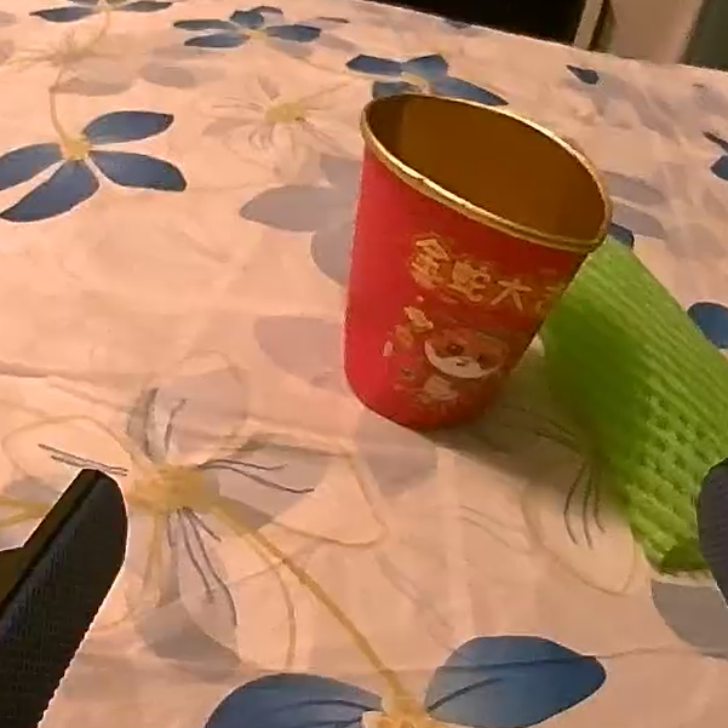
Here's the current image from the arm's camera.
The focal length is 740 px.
Question: To move the red paper cup at (479, 211) closer to the middle of the picture, which way would it have to go, right or left?
Answer: left

Question: If a hand at the photo's centre reaches for the red paper cup at (479, 211), does it go right or left?
Answer: right

